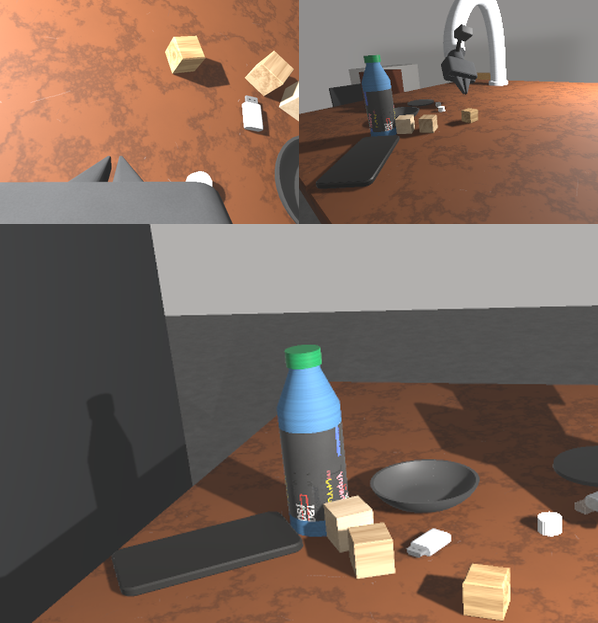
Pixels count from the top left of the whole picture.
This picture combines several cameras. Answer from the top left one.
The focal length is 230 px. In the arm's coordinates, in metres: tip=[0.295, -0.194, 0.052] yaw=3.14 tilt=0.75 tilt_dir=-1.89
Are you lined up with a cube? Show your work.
Cube: at (184, 54)
Going straight down, the gripper lands at: (108, 170)
Error right in the image ≈ 0.063 m
Error up in the image ≈ 0.108 m
Image right, in the arm's axes = (cos(yaw), sin(yaw)) = (cos(3.14), sin(3.14)) = (-1.000, 0.002)
Image up, in the arm's axes = (-sin(yaw), cos(yaw)) = (-0.002, -1.000)
Move = error right × image right + error up × image up = 0.063 × (-1.000, 0.002) + 0.108 × (-0.002, -1.000) = (-0.063, -0.108) m
Target = tip + move = (0.295, -0.194) + (-0.063, -0.108) = (0.232, -0.302) m
Length of the move = √((-0.063)² + (-0.108)²) = 0.125 m
Lined up (within 0.02 m)? 0.125 ≥ 0.02, so no
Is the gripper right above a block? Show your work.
Block: at (269, 73)
Going straight down, the gripper lands at: (108, 170)
Error right in the image ≈ 0.160 m
Error up in the image ≈ 0.103 m
Image right, in the arm's axes = (cos(yaw), sin(yaw)) = (cos(3.14), sin(3.14)) = (-1.000, 0.002)
Image up, in the arm's axes = (-sin(yaw), cos(yaw)) = (-0.002, -1.000)
Move = error right × image right + error up × image up = 0.160 × (-1.000, 0.002) + 0.103 × (-0.002, -1.000) = (-0.160, -0.103) m
Target = tip + move = (0.295, -0.194) + (-0.160, -0.103) = (0.135, -0.297) m
Length of the move = √((-0.160)² + (-0.103)²) = 0.190 m
Lined up (within 0.02 m)? 0.190 ≥ 0.02, so no
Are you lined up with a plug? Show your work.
Plug: at (252, 115)
Going straight down, the gripper lands at: (108, 170)
Error right in the image ≈ 0.145 m
Error up in the image ≈ 0.062 m
Image right, in the arm's axes = (cos(yaw), sin(yaw)) = (cos(3.14), sin(3.14)) = (-1.000, 0.002)
Image up, in the arm's axes = (-sin(yaw), cos(yaw)) = (-0.002, -1.000)
Move = error right × image right + error up × image up = 0.145 × (-1.000, 0.002) + 0.062 × (-0.002, -1.000) = (-0.145, -0.062) m
Target = tip + move = (0.295, -0.194) + (-0.145, -0.062) = (0.150, -0.256) m
Length of the move = √((-0.145)² + (-0.062)²) = 0.158 m
Lined up (within 0.02 m)? 0.158 ≥ 0.02, so no
